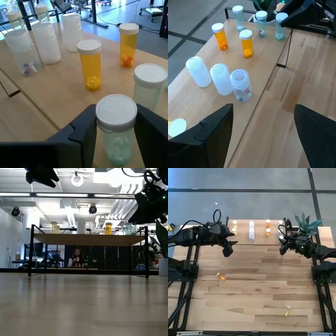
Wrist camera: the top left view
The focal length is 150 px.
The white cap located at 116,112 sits 3.6in from the camera.
